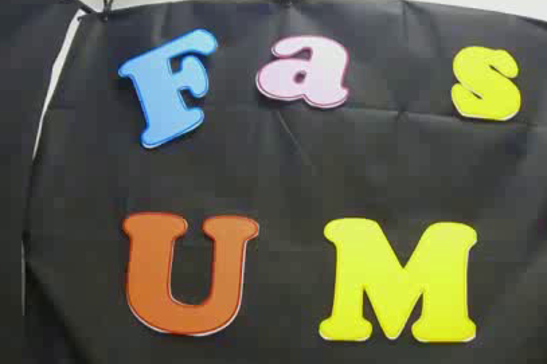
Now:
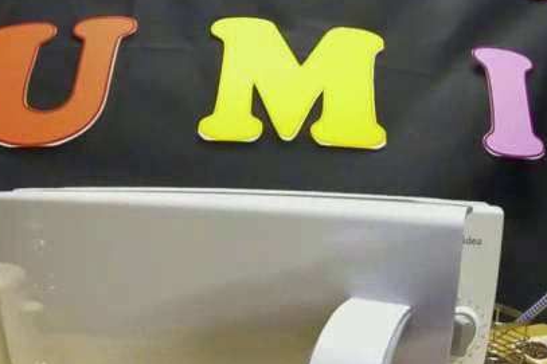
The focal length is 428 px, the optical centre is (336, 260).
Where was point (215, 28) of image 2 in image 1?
[327, 231]
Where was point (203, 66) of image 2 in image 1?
[320, 269]
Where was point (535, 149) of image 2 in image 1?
out of view
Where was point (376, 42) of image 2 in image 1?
[470, 235]
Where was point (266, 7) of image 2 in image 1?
[370, 203]
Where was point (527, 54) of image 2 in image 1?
out of view
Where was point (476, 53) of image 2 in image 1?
out of view
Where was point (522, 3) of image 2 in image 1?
out of view
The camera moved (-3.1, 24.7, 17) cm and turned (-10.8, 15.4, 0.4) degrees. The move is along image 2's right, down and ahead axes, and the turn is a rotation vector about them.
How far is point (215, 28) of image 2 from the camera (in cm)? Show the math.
Match in image 1: (327, 231)
Lens distortion: too large to triangulate
Estimated depth ≈ 65.7 cm
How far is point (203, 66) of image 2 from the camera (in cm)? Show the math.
Match in image 1: (320, 269)
Lens distortion: too large to triangulate
Estimated depth ≈ 66.0 cm
